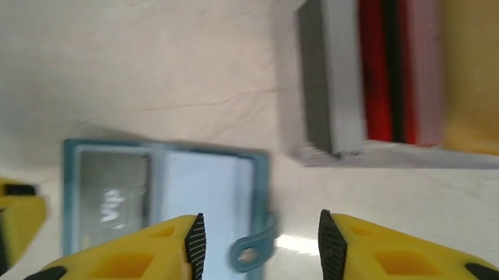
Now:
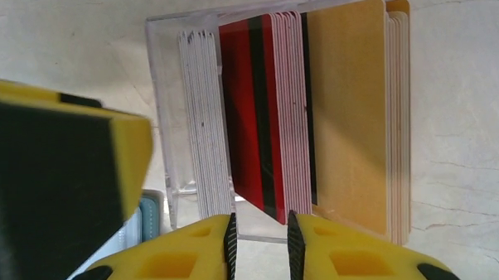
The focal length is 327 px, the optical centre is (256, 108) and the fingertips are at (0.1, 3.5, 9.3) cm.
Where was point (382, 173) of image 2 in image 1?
out of view
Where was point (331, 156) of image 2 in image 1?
[462, 81]
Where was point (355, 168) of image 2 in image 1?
[488, 88]
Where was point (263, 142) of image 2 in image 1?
[393, 75]
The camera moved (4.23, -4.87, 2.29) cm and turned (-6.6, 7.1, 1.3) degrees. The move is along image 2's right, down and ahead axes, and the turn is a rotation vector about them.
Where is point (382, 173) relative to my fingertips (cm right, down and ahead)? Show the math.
Same point in image 1: out of view, so can't triangulate
Depth ~ 11.5 cm
Right of the camera = (x - centre x) * depth / focal length = (382 - 256) * 11.5 / 327 = 4.4 cm
Down from the camera = (y - centre y) * depth / focal length = (173 - 108) * 11.5 / 327 = 2.3 cm
Offset = (right, down, depth) - fingertips = (4.4, 2.3, 11.5) - (0.1, 3.5, 9.3) = (4.3, -1.2, 2.2) cm
Is that point where the fingertips would close? no
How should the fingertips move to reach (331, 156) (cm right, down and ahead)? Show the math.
Same point in image 1: (462, 81)
Lens distortion: small
Corrected for the turn = (462, 81) rotated by (6.6, -7.1, -1.3) degrees = (411, 42)
Shift in y = 42 - 156 = -114 px
Pixels from centre = 42 - 108 = -66 px
Depth = (focal length * move down - pixels from centre * move ahead) / shift = (327 * (-4.87) - (-66) * 2.29) / (-114) = (-1592.49 - (-151.14)) / (-114) = -1441.35 / (-114) = 12.6 cm
Right of the camera = (x - centre x) * depth / focal length = (331 - 256) * 12.6 / 327 = 2.9 cm
Down from the camera = (y - centre y) * depth / focal length = (156 - 108) * 12.6 / 327 = 1.8 cm
Offset = (right, down, depth) - fingertips = (2.9, 1.8, 12.6) - (0.1, 3.5, 9.3) = (2.8, -1.7, 3.3) cm
Is that point where the fingertips would close? no
